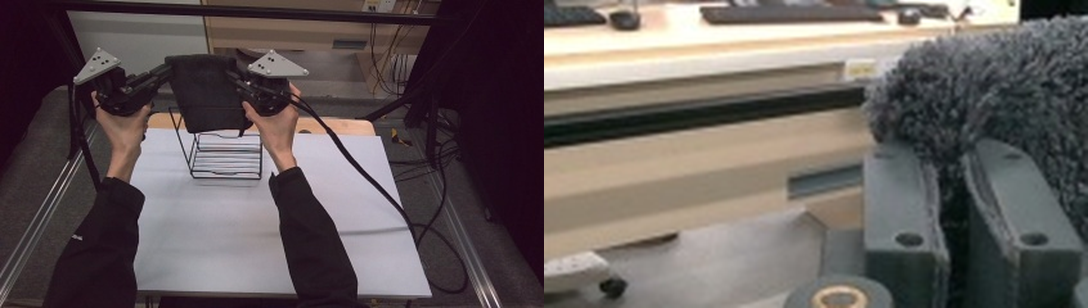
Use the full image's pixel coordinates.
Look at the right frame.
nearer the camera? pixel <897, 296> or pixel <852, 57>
pixel <897, 296>
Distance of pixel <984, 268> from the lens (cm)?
9
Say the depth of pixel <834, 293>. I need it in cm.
7
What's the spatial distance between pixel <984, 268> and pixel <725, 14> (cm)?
157
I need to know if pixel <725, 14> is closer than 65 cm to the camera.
No
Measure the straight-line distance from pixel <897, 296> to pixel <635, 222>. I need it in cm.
142
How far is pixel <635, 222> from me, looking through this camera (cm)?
144
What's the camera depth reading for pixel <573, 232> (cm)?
138
